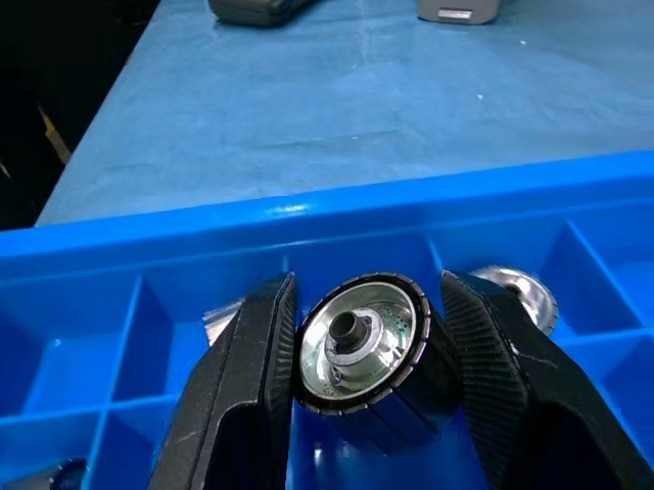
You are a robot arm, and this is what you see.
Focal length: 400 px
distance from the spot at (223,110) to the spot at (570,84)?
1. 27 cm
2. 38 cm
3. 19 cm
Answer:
1. 27 cm
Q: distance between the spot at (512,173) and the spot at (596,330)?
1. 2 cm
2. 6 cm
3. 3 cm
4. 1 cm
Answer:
2. 6 cm
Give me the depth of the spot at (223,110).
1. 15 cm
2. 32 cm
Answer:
2. 32 cm
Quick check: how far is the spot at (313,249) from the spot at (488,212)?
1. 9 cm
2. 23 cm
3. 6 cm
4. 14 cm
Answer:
3. 6 cm
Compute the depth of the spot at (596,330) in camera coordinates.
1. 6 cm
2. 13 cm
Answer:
2. 13 cm
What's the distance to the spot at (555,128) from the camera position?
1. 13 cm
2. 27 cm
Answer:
2. 27 cm
